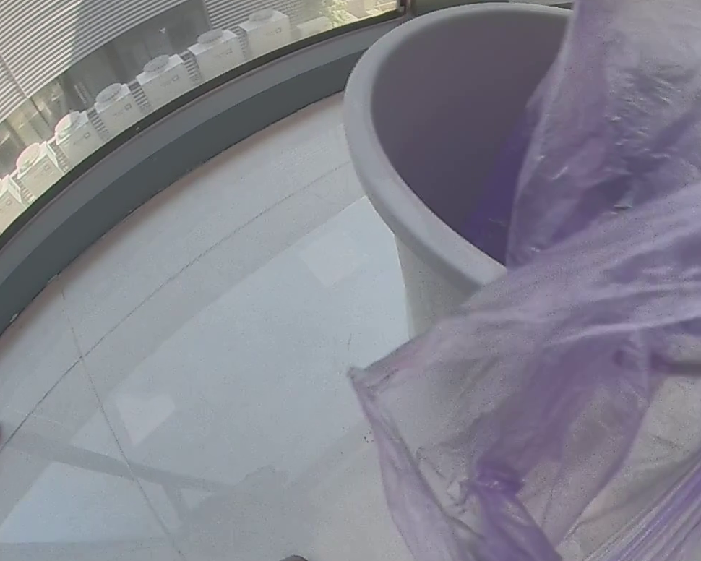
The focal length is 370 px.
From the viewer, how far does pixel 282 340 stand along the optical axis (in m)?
0.352

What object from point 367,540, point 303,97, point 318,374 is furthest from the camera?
point 303,97

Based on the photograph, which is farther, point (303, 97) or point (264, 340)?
point (303, 97)

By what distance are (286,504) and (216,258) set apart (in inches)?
10.05

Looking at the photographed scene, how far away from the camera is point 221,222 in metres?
0.442

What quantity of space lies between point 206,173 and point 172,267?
13.9cm

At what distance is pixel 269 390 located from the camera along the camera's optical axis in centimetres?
33.0

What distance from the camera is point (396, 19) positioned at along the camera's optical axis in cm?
57.1

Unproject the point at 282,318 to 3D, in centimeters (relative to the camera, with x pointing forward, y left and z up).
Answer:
(36.4, 6.4, -3.4)

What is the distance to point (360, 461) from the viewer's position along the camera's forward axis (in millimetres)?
285

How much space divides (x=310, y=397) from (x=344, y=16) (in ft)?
1.841

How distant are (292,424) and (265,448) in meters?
0.031

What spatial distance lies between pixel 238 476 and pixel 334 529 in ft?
0.302

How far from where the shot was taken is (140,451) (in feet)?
1.056

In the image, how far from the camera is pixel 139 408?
34.3 cm

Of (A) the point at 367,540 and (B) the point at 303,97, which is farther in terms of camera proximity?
(B) the point at 303,97

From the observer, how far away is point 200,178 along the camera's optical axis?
0.489m

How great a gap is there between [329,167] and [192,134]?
17.6 cm

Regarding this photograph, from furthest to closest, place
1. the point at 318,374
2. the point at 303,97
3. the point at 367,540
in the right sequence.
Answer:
1. the point at 303,97
2. the point at 318,374
3. the point at 367,540

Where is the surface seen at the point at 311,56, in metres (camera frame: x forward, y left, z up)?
(0.525, 0.071, 0.315)

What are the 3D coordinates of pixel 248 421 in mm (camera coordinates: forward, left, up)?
(318, 92, -116)

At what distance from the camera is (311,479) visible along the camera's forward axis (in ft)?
0.930
